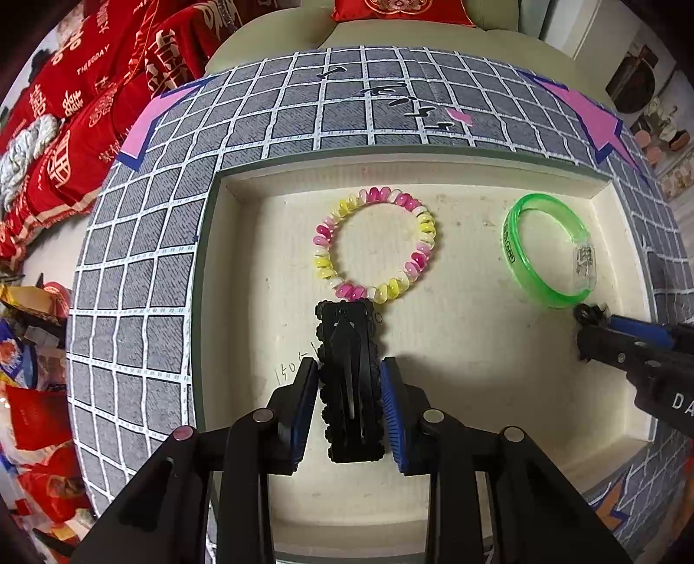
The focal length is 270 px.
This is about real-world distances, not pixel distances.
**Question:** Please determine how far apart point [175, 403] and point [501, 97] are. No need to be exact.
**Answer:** 15 in.

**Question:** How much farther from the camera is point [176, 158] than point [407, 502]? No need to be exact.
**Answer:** 3 in.

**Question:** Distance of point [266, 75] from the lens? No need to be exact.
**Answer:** 8 in.

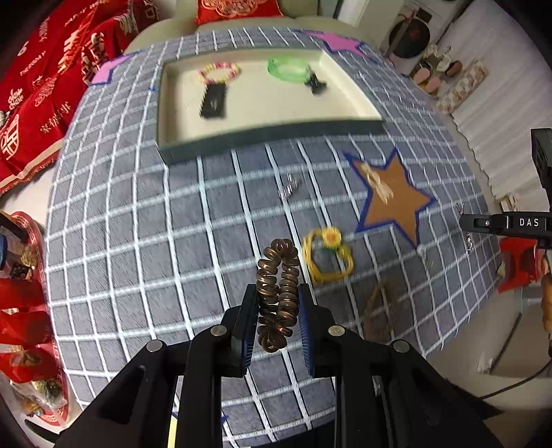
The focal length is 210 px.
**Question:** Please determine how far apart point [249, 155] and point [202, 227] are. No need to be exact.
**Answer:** 4 in.

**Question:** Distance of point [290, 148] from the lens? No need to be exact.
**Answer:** 9 in.

